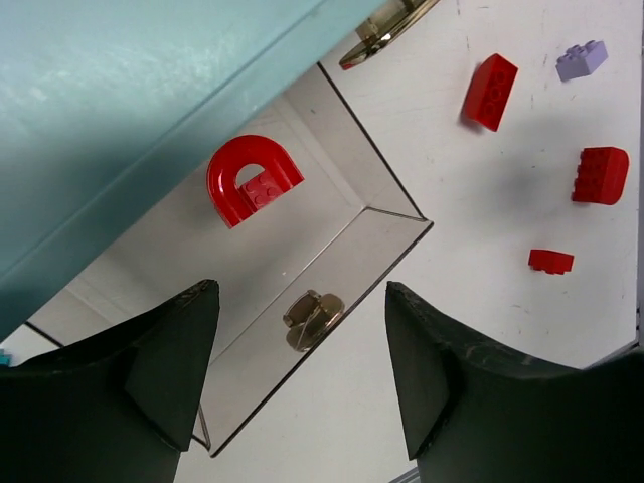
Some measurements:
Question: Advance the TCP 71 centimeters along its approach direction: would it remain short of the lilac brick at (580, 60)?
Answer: no

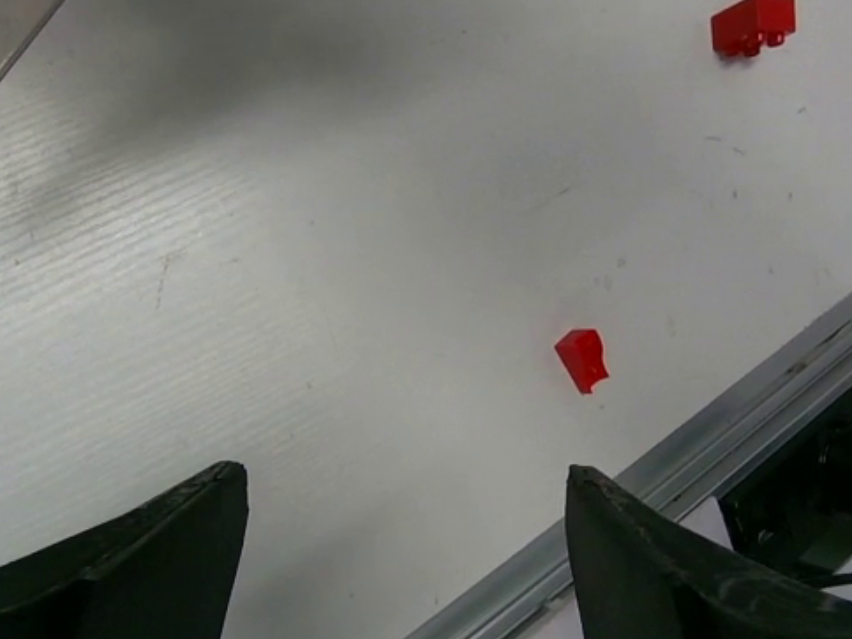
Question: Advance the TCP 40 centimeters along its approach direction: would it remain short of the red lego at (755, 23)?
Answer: no

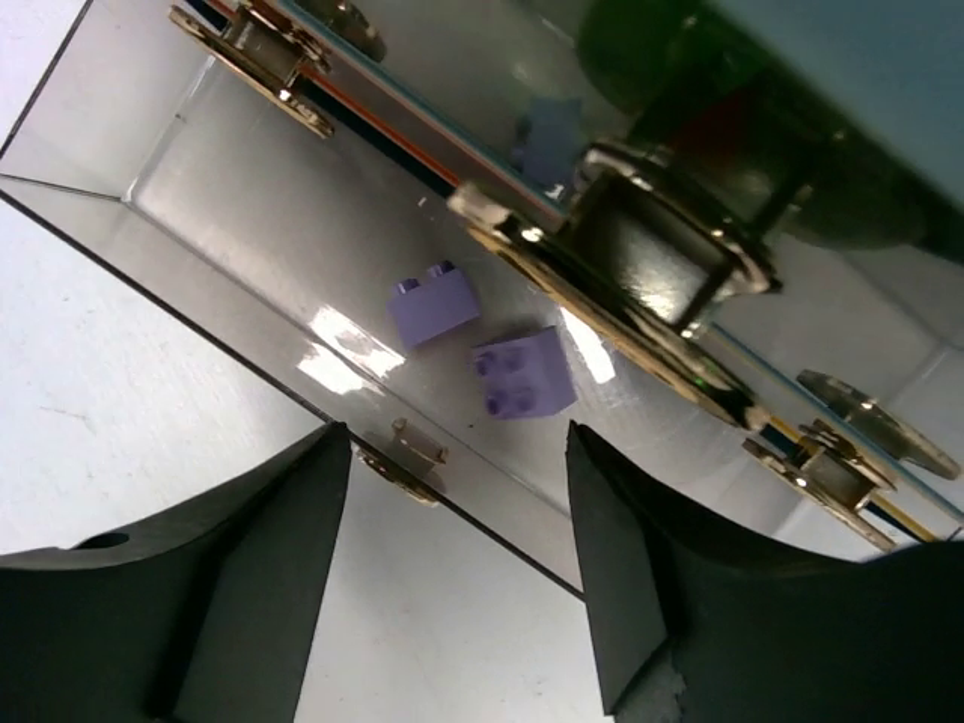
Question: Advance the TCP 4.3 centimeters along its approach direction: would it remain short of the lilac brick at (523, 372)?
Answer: yes

